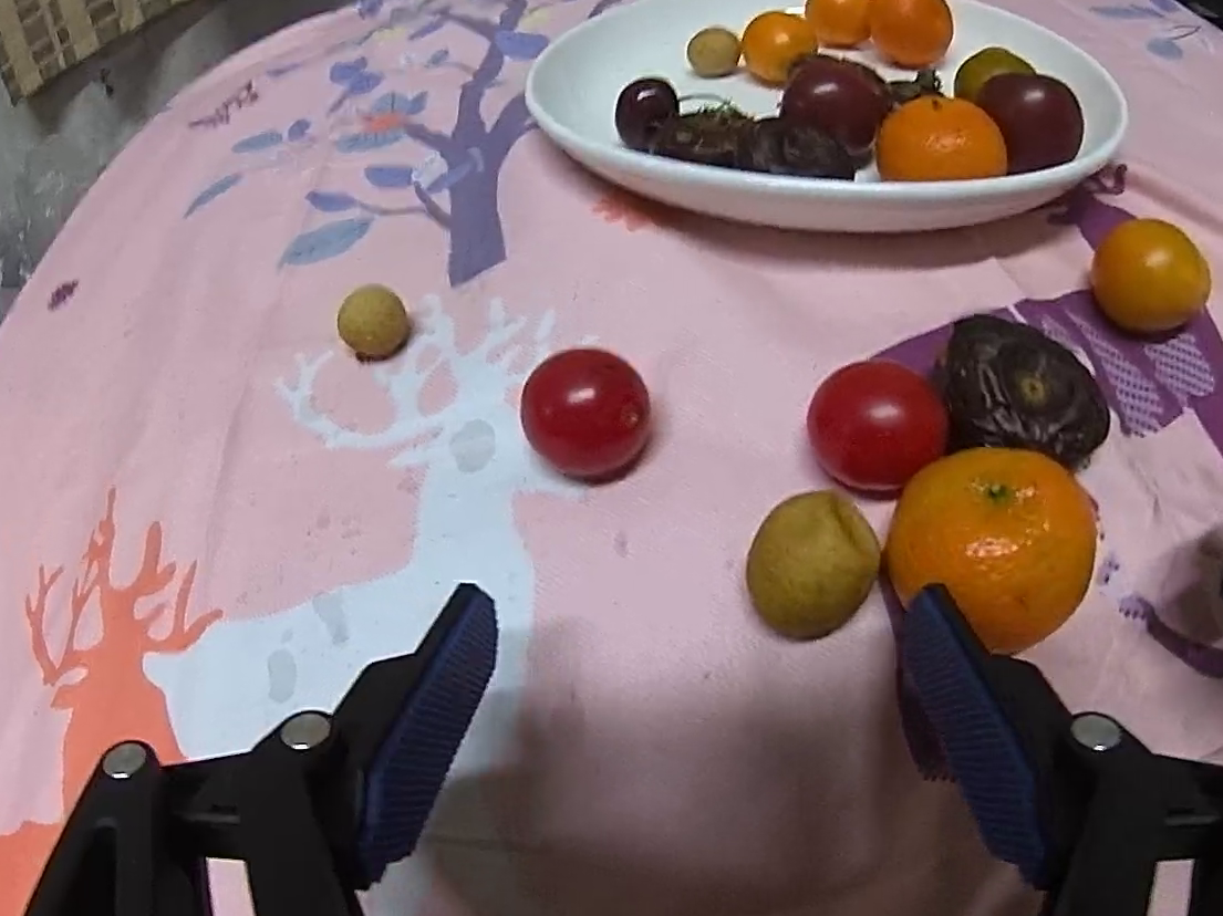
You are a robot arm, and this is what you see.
Q: How far from the camera would you say the white plate is (inches)?
A: 11.3 inches
Q: In this picture, how far from the camera is the red tomato at (876, 426) (inches)?
A: 5.4 inches
Q: How wide is the small yellow-brown fruit at (811, 564) where the fingers would close on it (inches)?
A: 1.1 inches
Q: Who is nearer to the camera, the dark wrinkled fruit at (1025, 389) or the small tan fruit at (372, 321)?
A: the dark wrinkled fruit
Q: If I'm looking through this camera, how far away is the orange-yellow tomato at (1149, 273) (inches)?
A: 6.5 inches
